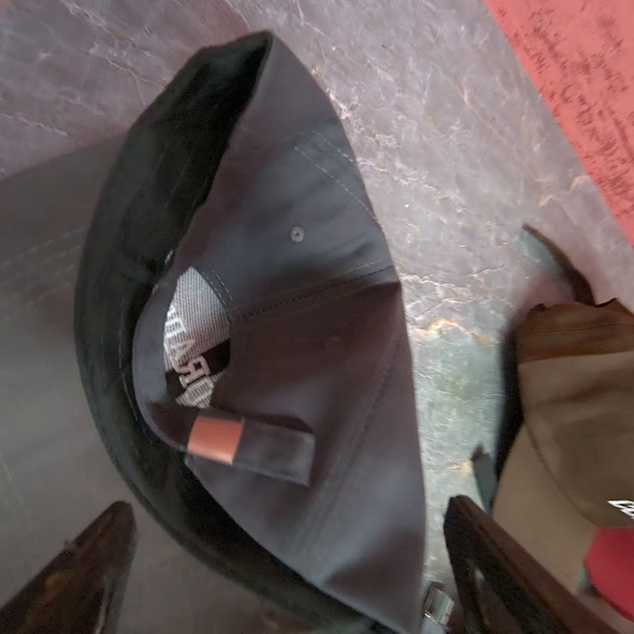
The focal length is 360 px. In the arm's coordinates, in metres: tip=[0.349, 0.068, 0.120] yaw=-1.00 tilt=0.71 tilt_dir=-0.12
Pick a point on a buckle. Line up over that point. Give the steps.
Buckle: pixel (215, 434)
Where the gripper would land: (231, 462)
Gap right in the image ≈ -0.005 m
Gap up in the image ≈ 0.009 m
Image right, in the arm's axes = (cos(yaw), sin(yaw)) = (cos(-1.00), sin(-1.00)) = (0.540, -0.841)
Image up, in the arm's axes = (-sin(yaw), cos(yaw)) = (0.841, 0.540)
Move = gap right × image right + gap up × image up = -0.005 × (0.540, -0.841) + 0.009 × (0.841, 0.540) = (0.005, 0.009) m
New position = tip + move = (0.349, 0.068) + (0.005, 0.009) = (0.354, 0.077) m
Distance to move = √(0.005² + 0.009²) = 0.010 m
Already lined up (within 0.02 m)? 0.010 < 0.02, so yes
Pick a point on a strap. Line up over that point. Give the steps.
Strap: pixel (274, 453)
Where the gripper would land: (231, 462)
Gap right in the image ≈ 0.014 m
Gap up in the image ≈ 0.003 m
Image right, in the arm's axes = (cos(yaw), sin(yaw)) = (cos(-1.00), sin(-1.00)) = (0.540, -0.841)
Image up, in the arm's axes = (-sin(yaw), cos(yaw)) = (0.841, 0.540)
Move = gap right × image right + gap up × image up = 0.014 × (0.540, -0.841) + 0.003 × (0.841, 0.540) = (0.010, -0.010) m
New position = tip + move = (0.349, 0.068) + (0.010, -0.010) = (0.359, 0.058) m
Distance to move = √(0.010² + (-0.010)²) = 0.014 m
Already lined up (within 0.02 m)? 0.014 < 0.02, so yes
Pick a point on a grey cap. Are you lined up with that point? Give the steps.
Grey cap: pixel (308, 308)
Where the gripper would land: (231, 462)
Gap right in the image ≈ 0.049 m
Gap up in the image ≈ 0.059 m
Image right, in the arm's axes = (cos(yaw), sin(yaw)) = (cos(-1.00), sin(-1.00)) = (0.540, -0.841)
Image up, in the arm's axes = (-sin(yaw), cos(yaw)) = (0.841, 0.540)
Move = gap right × image right + gap up × image up = 0.049 × (0.540, -0.841) + 0.059 × (0.841, 0.540) = (0.076, -0.009) m
New position = tip + move = (0.349, 0.068) + (0.076, -0.009) = (0.425, 0.059) m
Distance to move = √(0.076² + (-0.009)²) = 0.077 m
Lined up (within 0.02 m)? 0.077 ≥ 0.02, so no
